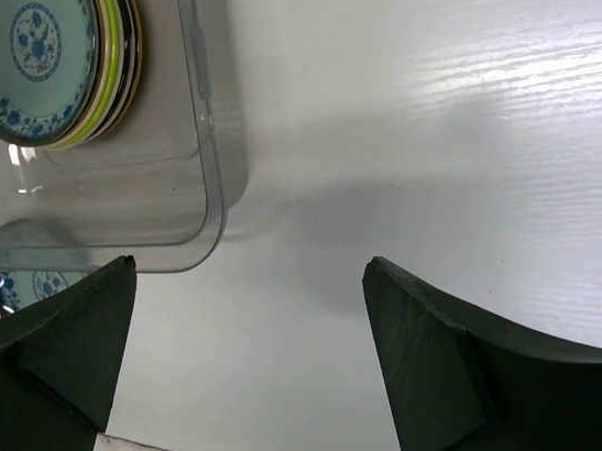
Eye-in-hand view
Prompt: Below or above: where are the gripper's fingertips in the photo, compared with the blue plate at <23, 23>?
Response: below

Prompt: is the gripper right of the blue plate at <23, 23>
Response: yes

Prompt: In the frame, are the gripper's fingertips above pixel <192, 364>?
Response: yes

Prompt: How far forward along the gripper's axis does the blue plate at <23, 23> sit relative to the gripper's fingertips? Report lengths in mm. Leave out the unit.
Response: 217

